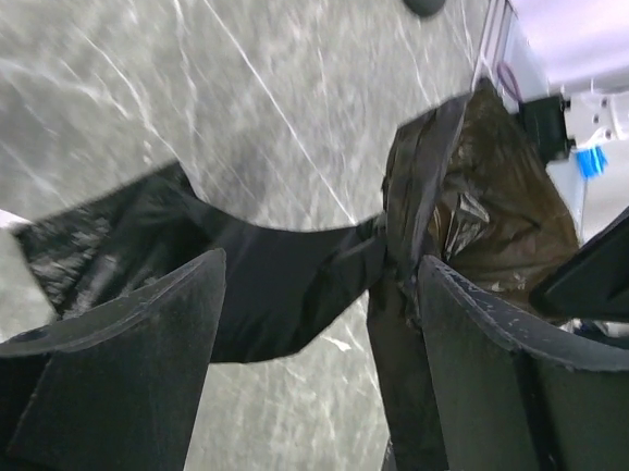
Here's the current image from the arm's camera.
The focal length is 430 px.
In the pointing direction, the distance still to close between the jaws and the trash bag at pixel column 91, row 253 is 6.9cm.
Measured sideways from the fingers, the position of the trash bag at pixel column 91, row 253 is 15.4cm to the left.
